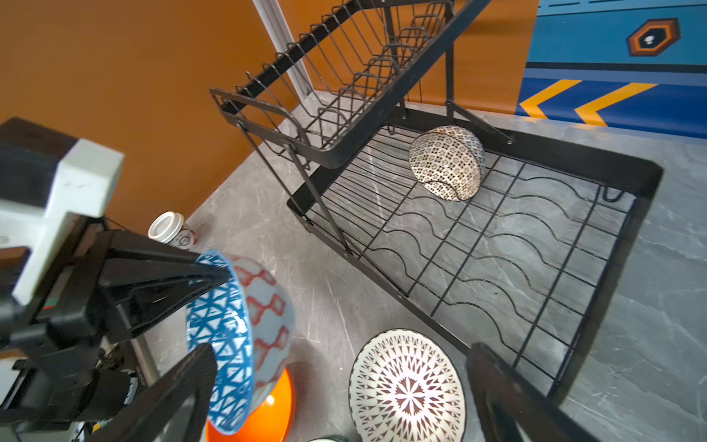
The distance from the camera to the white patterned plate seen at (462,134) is three hundred twenty-six millimetres.
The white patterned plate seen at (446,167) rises one hundred nine millimetres from the counter.
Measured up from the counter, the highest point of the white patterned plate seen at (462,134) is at one hundred twenty millimetres.
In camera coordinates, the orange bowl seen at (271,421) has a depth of three hundred twelve millimetres.
